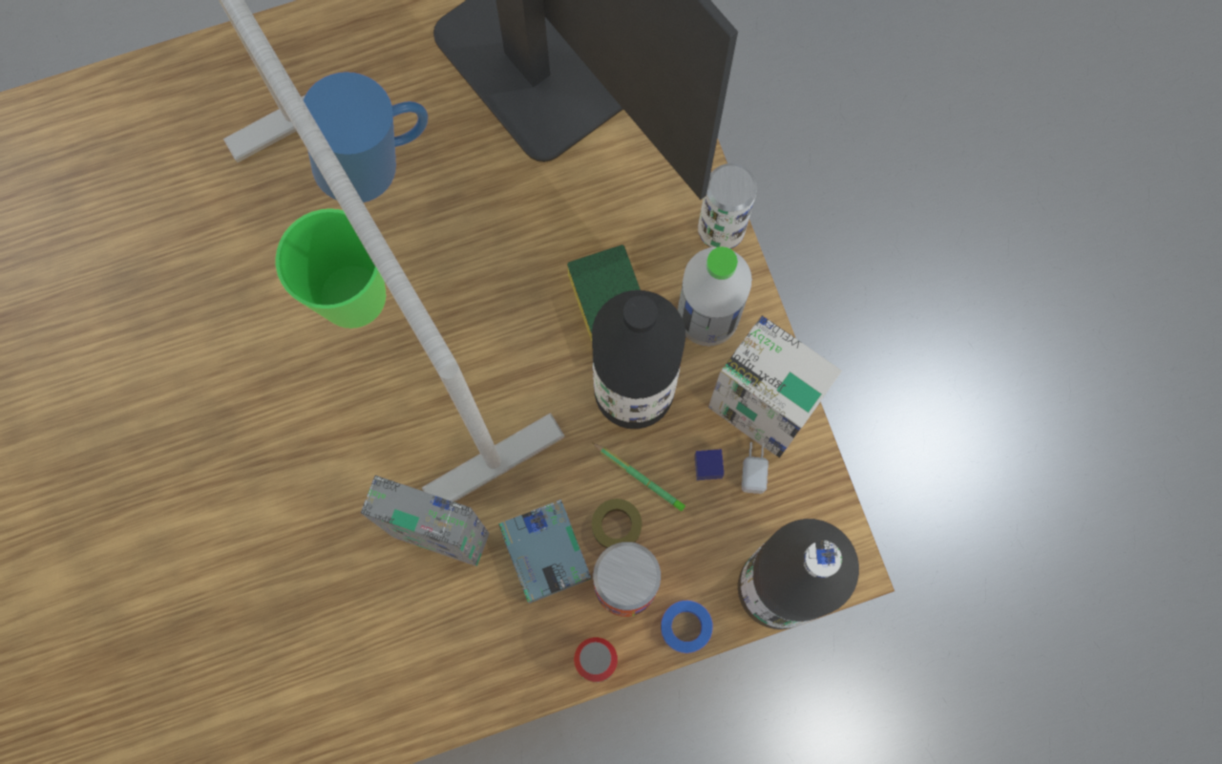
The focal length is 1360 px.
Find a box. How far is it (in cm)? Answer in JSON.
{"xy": [426, 520], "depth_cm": 126.2}
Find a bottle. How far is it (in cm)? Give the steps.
Pixel: (713, 295)
Edge pixels: (682, 285), (744, 306)
Span in pixels = sqrt((744 - 682)^2 + (306 - 285)^2) = 65 px
True span: about 6.6 cm
Depth = focal length * true span / span in pixels = 1360 * 6.6 / 65 = 138.1 cm
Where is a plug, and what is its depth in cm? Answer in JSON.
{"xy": [754, 474], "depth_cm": 144.7}
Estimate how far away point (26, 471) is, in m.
1.475
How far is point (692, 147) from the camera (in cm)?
130.4
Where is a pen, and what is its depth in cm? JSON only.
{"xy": [640, 477], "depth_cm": 146.6}
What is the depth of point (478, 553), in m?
1.428
